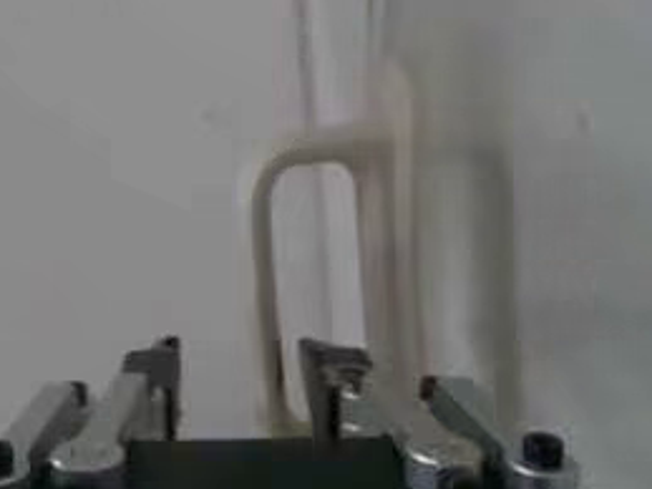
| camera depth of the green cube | Not found. |
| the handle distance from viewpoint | 57.0 centimetres. |
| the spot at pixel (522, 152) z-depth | 22.6 centimetres. |
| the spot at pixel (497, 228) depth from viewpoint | 25.1 centimetres. |
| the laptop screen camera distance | Can't see any laptop screen. |
